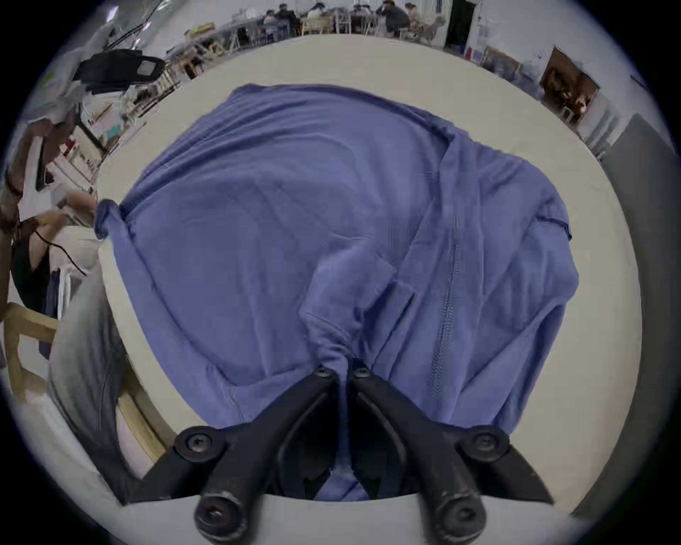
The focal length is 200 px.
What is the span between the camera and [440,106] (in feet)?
0.702

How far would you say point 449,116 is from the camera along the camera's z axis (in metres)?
0.207
